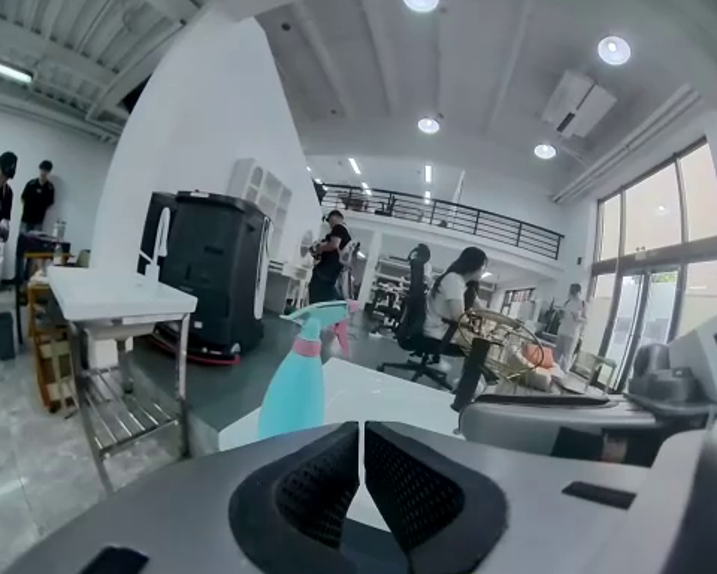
Judging by eye, point x=511, y=169 is 5.20 m from the camera.
Weighing point x=286, y=145 against point x=392, y=359 for camera distance, the nearer is point x=392, y=359.
Point x=260, y=141 is at a depth of 2.66 m.
Of the pair point x=259, y=396 and point x=384, y=259, the one farther out is point x=384, y=259.
In camera coordinates, point x=531, y=265 has a depth of 5.09 m.
The estimated distance from point x=260, y=141 to point x=511, y=169 is 6.14 m.
